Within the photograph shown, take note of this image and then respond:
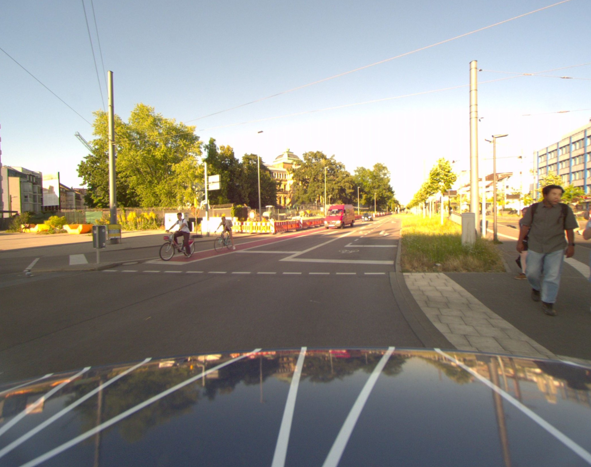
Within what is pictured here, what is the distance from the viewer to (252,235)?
22107 mm

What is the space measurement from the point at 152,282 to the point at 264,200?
6079 cm

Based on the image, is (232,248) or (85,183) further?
(85,183)

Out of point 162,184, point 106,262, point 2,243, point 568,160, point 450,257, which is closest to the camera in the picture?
point 450,257

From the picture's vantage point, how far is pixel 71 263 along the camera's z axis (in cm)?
1092

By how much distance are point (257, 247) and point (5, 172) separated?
98.4m

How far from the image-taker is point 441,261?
6973mm

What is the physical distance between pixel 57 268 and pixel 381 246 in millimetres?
12892

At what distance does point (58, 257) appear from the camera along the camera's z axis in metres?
12.7

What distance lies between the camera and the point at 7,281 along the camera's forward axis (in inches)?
305

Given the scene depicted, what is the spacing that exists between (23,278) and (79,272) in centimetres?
162

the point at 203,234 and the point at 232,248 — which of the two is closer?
the point at 232,248

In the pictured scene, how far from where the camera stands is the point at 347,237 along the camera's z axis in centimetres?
1707

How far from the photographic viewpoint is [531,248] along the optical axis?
3785mm

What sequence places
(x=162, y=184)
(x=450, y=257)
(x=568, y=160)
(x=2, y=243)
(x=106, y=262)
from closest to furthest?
(x=450, y=257) → (x=106, y=262) → (x=2, y=243) → (x=162, y=184) → (x=568, y=160)

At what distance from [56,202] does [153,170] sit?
15579 mm

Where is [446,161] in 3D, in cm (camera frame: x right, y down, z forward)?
(1160, -554, 1924)

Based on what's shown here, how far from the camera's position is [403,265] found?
7151mm

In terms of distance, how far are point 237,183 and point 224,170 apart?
637 cm

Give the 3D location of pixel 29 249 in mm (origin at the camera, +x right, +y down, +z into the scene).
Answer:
(-15860, 932, 16173)

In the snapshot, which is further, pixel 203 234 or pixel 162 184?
pixel 162 184

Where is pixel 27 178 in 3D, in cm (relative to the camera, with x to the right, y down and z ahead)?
(-7843, -1615, 7793)

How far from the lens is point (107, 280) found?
7466 millimetres
